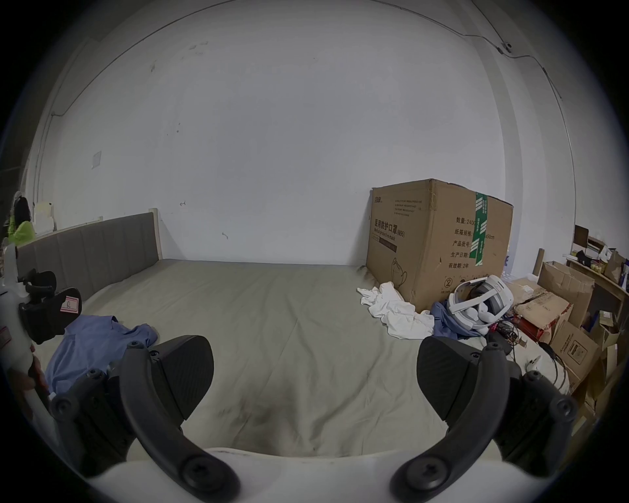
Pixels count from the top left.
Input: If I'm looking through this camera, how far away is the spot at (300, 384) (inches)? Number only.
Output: 13.5
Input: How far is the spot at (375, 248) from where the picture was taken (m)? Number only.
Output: 1.024
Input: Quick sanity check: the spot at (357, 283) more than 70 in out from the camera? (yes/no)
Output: No
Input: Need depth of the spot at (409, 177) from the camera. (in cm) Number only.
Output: 106.4
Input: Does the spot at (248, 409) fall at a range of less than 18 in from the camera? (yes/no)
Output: Yes
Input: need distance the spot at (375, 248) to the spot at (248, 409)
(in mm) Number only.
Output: 955
